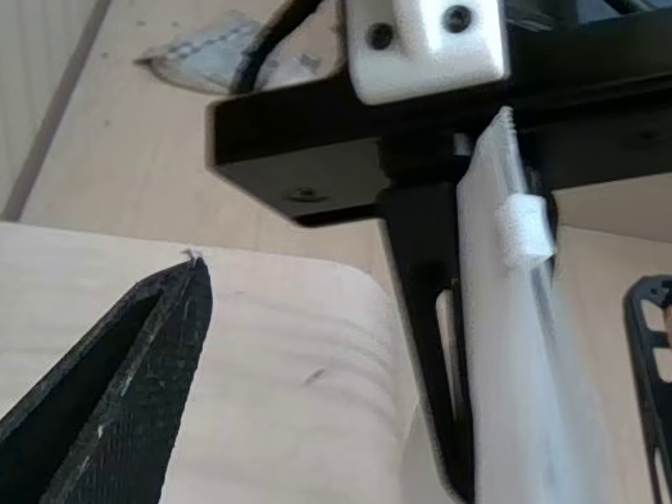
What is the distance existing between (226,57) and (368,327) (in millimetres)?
1509

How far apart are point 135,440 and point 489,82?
10.4 cm

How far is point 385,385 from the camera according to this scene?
353 mm

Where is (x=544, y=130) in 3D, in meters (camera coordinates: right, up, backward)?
(0.044, 0.025, -0.172)

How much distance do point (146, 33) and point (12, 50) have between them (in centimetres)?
55.8

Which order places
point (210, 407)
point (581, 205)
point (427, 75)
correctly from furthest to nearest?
point (581, 205), point (210, 407), point (427, 75)

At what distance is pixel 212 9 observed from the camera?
77.10 inches

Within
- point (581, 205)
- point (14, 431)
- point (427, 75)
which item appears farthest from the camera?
point (581, 205)

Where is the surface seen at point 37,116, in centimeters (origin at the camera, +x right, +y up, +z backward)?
(-46.7, 21.3, -143.3)

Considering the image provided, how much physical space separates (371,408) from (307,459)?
39mm

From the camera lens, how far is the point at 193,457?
1.005 ft

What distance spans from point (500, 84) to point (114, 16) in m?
1.771

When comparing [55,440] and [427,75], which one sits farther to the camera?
[427,75]

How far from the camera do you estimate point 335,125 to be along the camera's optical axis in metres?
0.178

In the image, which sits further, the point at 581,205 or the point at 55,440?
the point at 581,205

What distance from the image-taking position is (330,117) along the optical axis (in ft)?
0.588

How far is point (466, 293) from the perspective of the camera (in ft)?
0.532

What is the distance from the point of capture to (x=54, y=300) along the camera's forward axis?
0.351m

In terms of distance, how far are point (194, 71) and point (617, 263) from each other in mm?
931

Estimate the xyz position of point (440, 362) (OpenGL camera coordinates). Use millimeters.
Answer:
(22, -23, -173)

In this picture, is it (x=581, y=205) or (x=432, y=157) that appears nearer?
(x=432, y=157)

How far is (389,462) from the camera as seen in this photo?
1.062 ft

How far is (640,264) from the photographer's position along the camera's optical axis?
1636 millimetres
